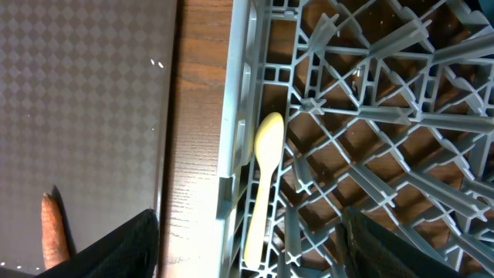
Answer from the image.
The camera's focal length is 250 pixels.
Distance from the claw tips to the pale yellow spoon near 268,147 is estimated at 128 mm.
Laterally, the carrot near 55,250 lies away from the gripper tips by 226 mm left.
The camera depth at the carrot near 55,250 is 296 mm.
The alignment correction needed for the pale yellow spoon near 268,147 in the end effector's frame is 20 mm right and 27 mm down.
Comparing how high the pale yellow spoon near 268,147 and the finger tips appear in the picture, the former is higher.
